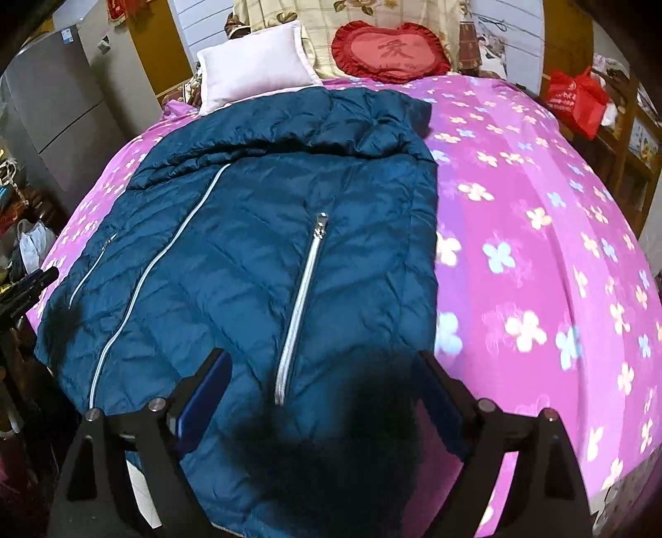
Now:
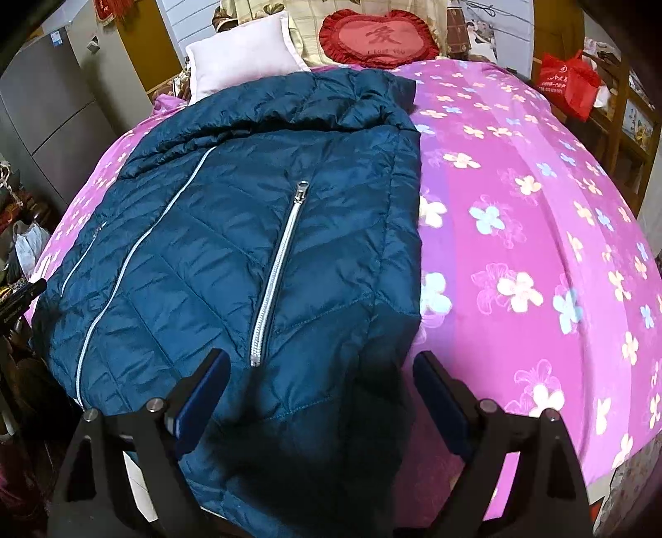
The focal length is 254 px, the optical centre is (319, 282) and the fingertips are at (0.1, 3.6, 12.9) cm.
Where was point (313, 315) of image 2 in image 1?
[335, 359]
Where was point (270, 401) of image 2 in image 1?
[295, 438]
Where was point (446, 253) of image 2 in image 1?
[459, 293]
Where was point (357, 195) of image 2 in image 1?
[377, 233]
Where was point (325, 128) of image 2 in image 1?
[342, 153]
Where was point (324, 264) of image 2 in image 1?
[346, 307]
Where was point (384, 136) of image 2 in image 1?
[403, 167]
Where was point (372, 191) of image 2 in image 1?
[392, 230]
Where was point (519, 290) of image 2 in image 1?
[524, 330]
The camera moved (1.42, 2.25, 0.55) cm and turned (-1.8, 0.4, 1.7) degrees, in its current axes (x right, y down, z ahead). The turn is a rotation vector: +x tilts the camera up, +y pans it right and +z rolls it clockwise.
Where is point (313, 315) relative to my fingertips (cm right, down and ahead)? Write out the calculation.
Same point in image 1: (335, 359)
Lens distortion: small
Corrected for the turn = (335, 359) rotated by (1.8, -0.4, -1.7) degrees = (335, 350)
Parallax in y = 350 − 315 = 35 px
Pixels from centre = 350 − 282 = 68 px
Depth = (focal length × move down − pixels from centre × move ahead) / parallax = (254 × 2.25 − 68 × 0.55) / 35 = (571.5 − 37.4) / 35 = 534.1 / 35 = 15.3 cm
Right of the camera = (x − centre x) × depth / focal length = (313 − 319) × 15.3 / 254 = -0.4 cm
Down from the camera = (y − centre y) × depth / focal length = (315 − 282) × 15.3 / 254 = 2.0 cm
Offset = (right, down, depth) − fingertips = (-0.4, 2.0, 15.3) − (0.1, 3.6, 12.9) = (-0.5, -1.6, 2.4) cm
Would closing now pinch that exact spot? no
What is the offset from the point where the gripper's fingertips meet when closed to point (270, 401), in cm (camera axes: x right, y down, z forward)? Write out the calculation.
Same point in image 1: (295, 438)
Lens distortion: noticeable, but triangulation still works here
Corrected for the turn = (295, 438) rotated by (1.8, -0.4, -1.7) degrees = (298, 428)
Parallax in x = 298 − 270 = 28 px
Pixels from centre = 298 − 319 = -21 px
Depth = (focal length × move right − pixels from centre × move ahead) / parallax = (254 × 1.42 − (-21) × 0.55) / 28 = (360.68 − (-11.55)) / 28 = 372.23 / 28 = 13.3 cm
Right of the camera ≈ -2.9 cm
Down from the camera ≈ 6.9 cm
Offset = (right, down, depth) − fingertips = (-2.9, 6.9, 13.3) − (0.1, 3.6, 12.9) = (-3.0, 3.3, 0.4) cm
Would closing now pinch that exact spot? no
